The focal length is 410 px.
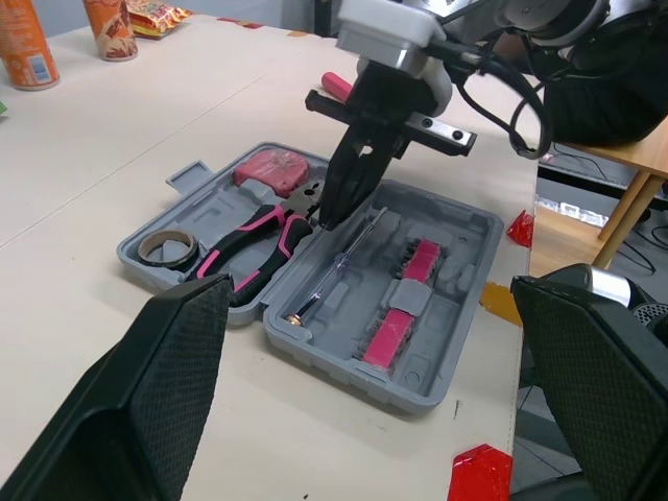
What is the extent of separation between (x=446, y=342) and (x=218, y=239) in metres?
0.187

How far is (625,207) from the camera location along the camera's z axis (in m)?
1.110

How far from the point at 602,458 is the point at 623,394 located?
14 millimetres

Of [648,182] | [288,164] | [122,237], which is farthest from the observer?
[648,182]

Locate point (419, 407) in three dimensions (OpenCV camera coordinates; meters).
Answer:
(0.045, 0.089, 0.233)

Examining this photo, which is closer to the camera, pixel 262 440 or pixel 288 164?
pixel 262 440

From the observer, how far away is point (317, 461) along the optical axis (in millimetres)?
218

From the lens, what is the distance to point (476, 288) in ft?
1.004

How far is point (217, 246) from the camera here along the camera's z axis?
30.5cm

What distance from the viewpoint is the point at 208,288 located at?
8.8cm

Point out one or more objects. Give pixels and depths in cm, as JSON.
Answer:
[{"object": "open grey plastic tool case", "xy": [346, 354], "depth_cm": 25.9}]

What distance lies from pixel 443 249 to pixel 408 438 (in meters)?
0.157

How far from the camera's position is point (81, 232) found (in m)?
0.325

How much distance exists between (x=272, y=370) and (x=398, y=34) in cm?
20.2

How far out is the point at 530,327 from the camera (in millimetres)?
94

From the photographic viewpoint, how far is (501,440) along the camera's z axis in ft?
0.789

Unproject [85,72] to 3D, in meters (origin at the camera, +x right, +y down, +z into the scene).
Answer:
(-0.365, -0.255, 0.571)

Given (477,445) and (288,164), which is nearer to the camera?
(477,445)
